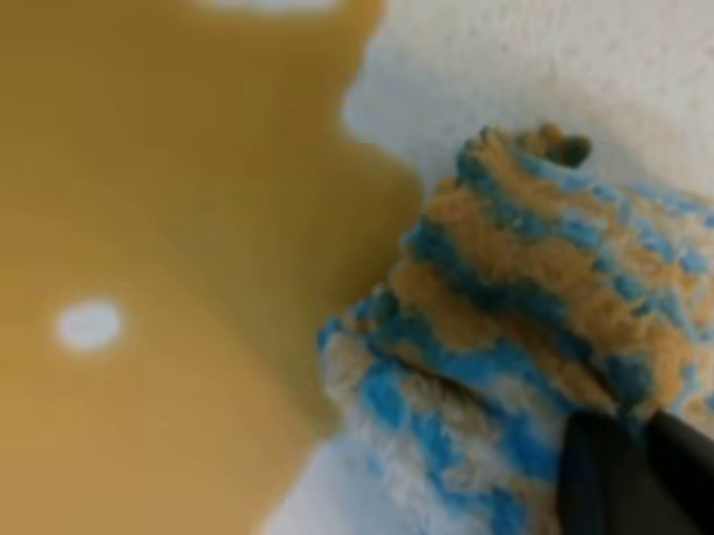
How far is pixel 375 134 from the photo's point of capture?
16.4 cm

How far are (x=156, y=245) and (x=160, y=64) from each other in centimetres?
4.2

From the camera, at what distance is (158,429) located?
0.17 metres

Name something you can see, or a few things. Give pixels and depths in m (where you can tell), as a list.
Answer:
- stain [167, 223]: 0.165 m
- bunched rag [526, 336]

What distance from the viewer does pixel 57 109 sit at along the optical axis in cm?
15.7

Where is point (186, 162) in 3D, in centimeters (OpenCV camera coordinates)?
(-3.8, -3.0, 16.2)

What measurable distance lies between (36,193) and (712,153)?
0.16 m

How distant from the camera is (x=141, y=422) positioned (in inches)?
6.79

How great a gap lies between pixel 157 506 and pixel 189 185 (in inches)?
3.25

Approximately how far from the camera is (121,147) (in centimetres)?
16.0

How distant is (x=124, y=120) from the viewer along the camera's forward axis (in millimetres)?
159

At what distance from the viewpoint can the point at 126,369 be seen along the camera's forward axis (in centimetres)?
17.0

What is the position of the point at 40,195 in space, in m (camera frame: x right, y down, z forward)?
(-0.071, -0.022, 0.160)

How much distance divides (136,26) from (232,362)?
82 millimetres

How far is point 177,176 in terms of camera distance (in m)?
0.16
